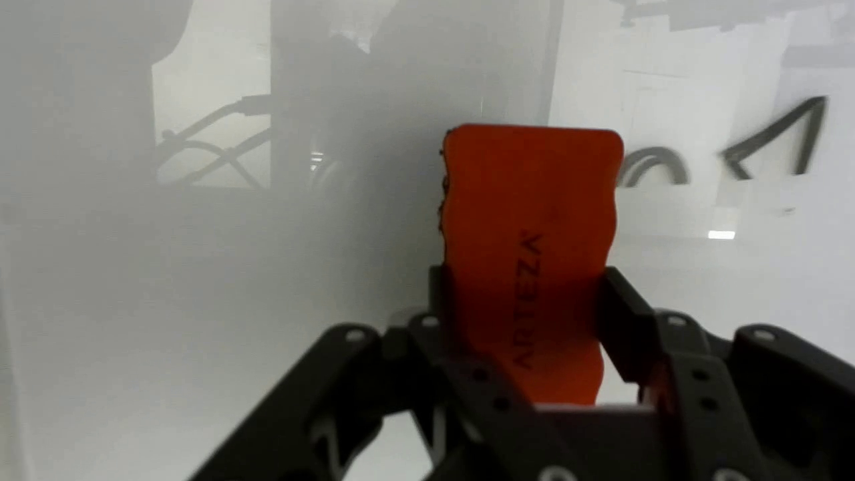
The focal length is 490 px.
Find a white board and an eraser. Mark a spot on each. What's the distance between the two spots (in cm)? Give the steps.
White board: pixel (201, 301), depth ≈ 19.8 cm
Eraser: pixel (531, 201), depth ≈ 14.7 cm
Difference across the image ≈ 12.8 cm
Depth difference = 19.8 - 14.7 = 5.1 cm
Total distance = √(difference across the image² + depth difference²) = √(12.8² + 5.1²) = 13.8 cm
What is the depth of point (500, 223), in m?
0.149
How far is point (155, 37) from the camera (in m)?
0.168
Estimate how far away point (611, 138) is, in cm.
14.3
